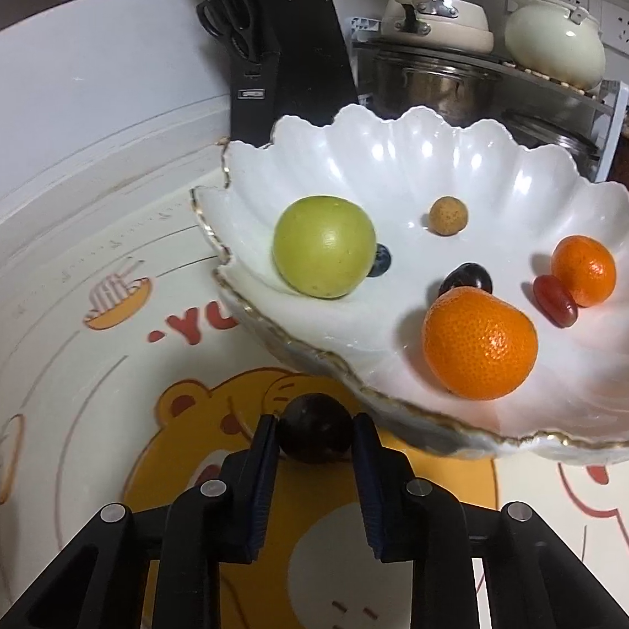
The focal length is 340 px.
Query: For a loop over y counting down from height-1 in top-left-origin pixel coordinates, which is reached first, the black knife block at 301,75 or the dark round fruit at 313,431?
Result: the dark round fruit
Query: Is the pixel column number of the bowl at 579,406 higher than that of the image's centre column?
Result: yes
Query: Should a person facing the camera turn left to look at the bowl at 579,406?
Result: yes
